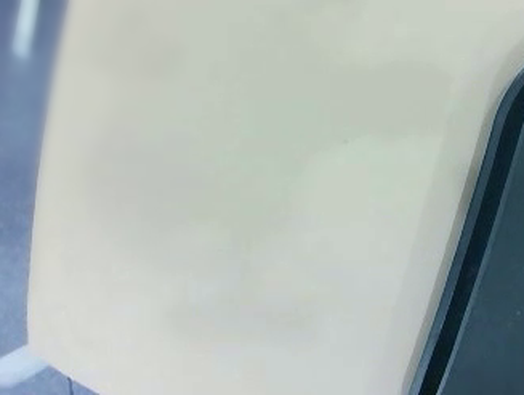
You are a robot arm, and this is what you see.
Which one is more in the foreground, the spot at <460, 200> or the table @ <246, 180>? the spot at <460, 200>
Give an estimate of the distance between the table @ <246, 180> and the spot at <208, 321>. 0.090 metres
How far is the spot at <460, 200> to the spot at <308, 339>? 0.115 metres
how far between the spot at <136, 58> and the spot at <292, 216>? 0.129 metres
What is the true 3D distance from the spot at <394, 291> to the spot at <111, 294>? 0.181 metres
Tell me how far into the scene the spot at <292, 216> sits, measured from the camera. 0.309 metres
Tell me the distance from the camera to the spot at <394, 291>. 0.295 metres
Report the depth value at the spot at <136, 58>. 0.330 metres
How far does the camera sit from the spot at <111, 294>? 0.365 metres
